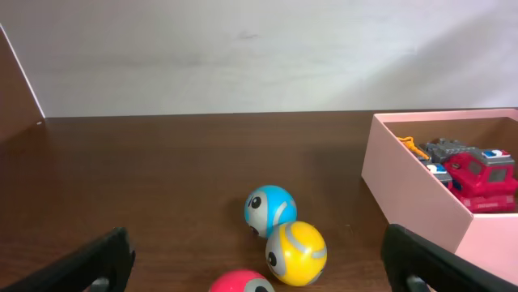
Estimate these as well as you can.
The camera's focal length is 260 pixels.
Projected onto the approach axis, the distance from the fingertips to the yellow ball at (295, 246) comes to 9.9 cm.
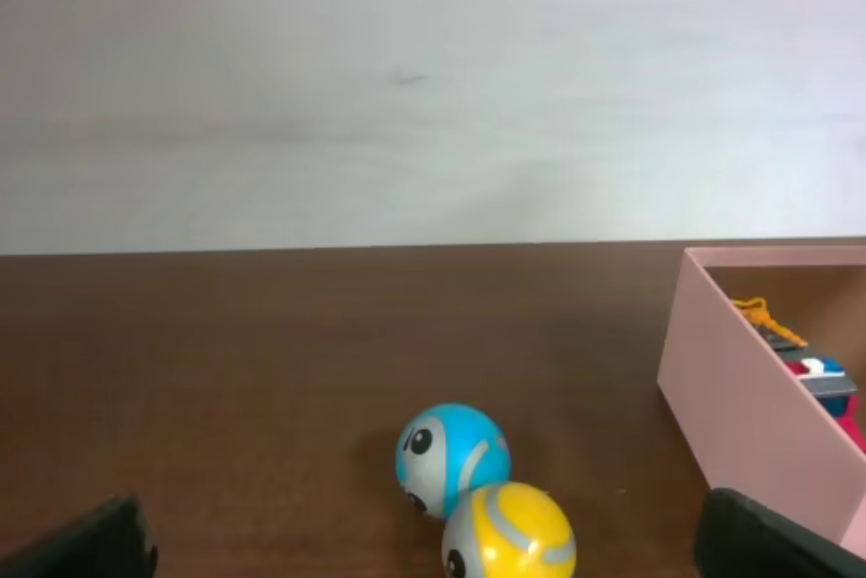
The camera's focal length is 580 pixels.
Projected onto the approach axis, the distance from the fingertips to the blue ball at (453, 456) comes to 14.8 cm.
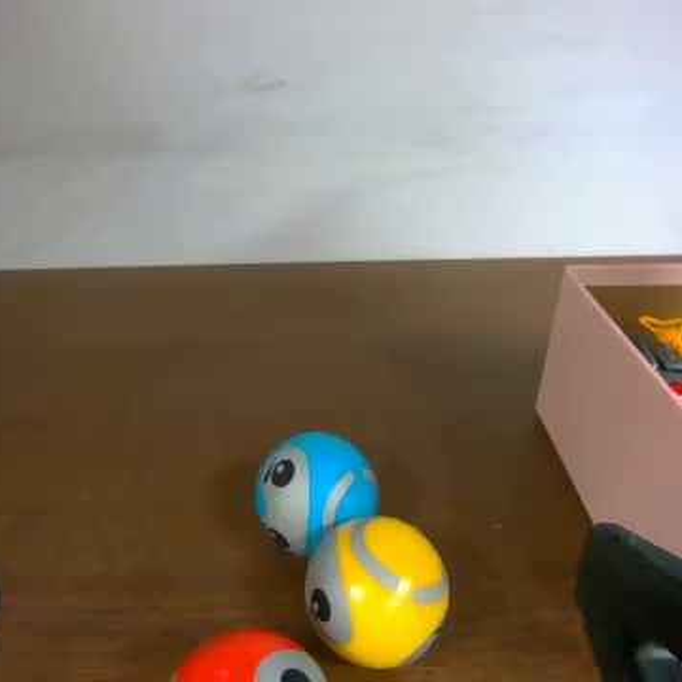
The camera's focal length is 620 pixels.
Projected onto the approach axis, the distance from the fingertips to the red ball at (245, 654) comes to 6.6 cm.
